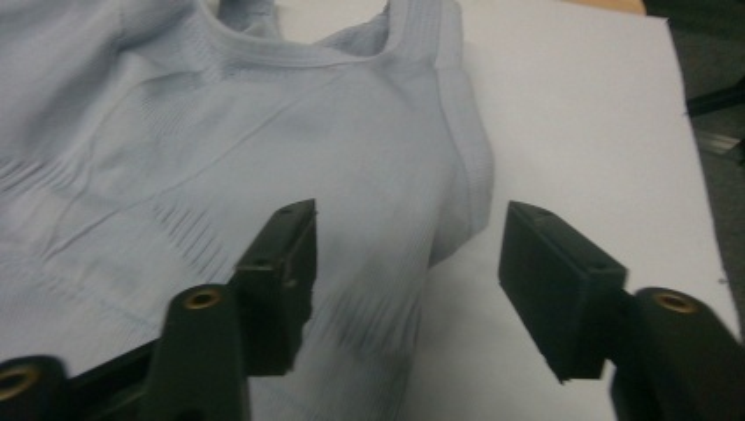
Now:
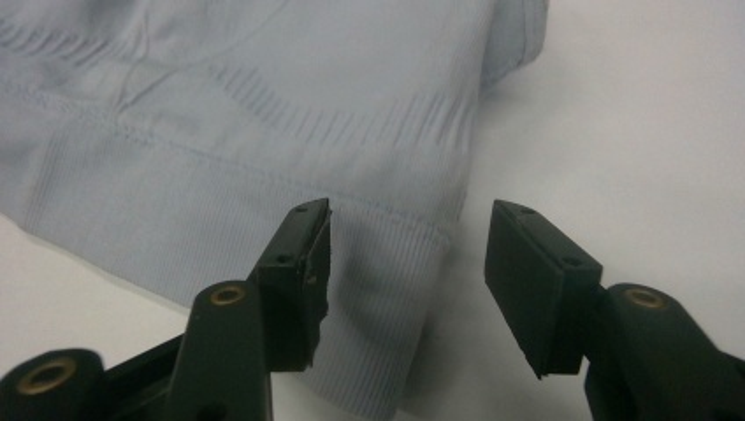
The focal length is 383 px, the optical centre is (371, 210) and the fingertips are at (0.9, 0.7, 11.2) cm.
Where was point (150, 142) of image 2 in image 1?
[78, 296]
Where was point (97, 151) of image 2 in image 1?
[15, 303]
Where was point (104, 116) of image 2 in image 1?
[29, 263]
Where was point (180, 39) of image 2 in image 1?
[126, 171]
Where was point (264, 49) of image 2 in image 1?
[213, 189]
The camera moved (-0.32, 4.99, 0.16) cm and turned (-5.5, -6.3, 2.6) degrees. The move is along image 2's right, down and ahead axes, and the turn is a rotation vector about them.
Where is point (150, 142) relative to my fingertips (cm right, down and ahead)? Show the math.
In image 1: (78, 296)
Lens distortion: small
Corrected for the turn = (78, 296) rotated by (5.5, 6.3, -2.6) degrees = (147, 264)
Parallax in y = 264 - 142 = 122 px
Pixels from centre = 264 - 210 = 54 px
Depth = (focal length * move down - pixels from centre * move ahead) / parallax = (383 * 4.99 - 54 * 0.16) / 122 = (1911.17 - 8.64) / 122 = 1902.53 / 122 = 15.6 cm
Right of the camera = (x - centre x) * depth / focal length = (150 - 371) * 15.6 / 383 = -9.0 cm
Down from the camera = (y - centre y) * depth / focal length = (142 - 210) * 15.6 / 383 = -2.8 cm
From the fingertips = (right, down, depth) - fingertips = (-9.0, -2.8, 15.6) - (0.9, 0.7, 11.2) = (-9.9, -3.5, 4.4) cm
Would the fingertips close on that exact spot? no
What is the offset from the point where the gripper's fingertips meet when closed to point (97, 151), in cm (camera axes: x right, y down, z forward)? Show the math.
In image 1: (15, 303)
Lens distortion: small
Corrected for the turn = (15, 303) rotated by (5.5, 6.3, -2.6) degrees = (95, 272)
Parallax in y = 272 - 151 = 121 px
Pixels from centre = 272 - 210 = 62 px
Depth = (focal length * move down - pixels from centre * move ahead) / parallax = (383 * 4.99 - 62 * 0.16) / 121 = (1911.17 - 9.92) / 121 = 1901.25 / 121 = 15.7 cm
Right of the camera: about -11.4 cm
Down from the camera: about -2.4 cm
From the fingertips = (right, down, depth) - fingertips = (-11.4, -2.4, 15.7) - (0.9, 0.7, 11.2) = (-12.3, -3.1, 4.5) cm
Would the fingertips close on that exact spot? no
